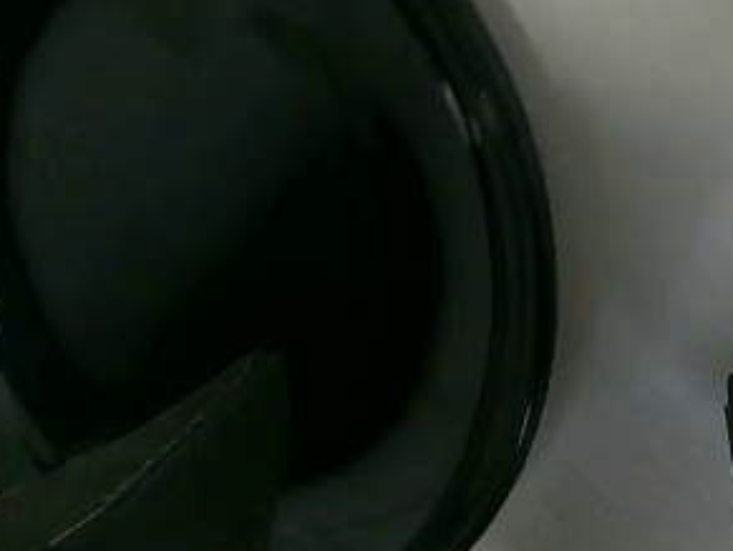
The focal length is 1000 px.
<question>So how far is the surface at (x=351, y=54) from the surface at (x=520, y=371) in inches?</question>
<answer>Close to 2.2 inches.</answer>
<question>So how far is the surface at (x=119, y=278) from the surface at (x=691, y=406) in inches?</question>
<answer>Close to 4.4 inches.</answer>
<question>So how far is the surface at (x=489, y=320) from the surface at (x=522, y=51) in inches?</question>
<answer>Close to 1.6 inches.</answer>
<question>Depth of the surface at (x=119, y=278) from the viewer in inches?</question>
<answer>The camera is 7.9 inches from the surface at (x=119, y=278).</answer>
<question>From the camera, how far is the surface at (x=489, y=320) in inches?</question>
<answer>Roughly 5.9 inches.</answer>
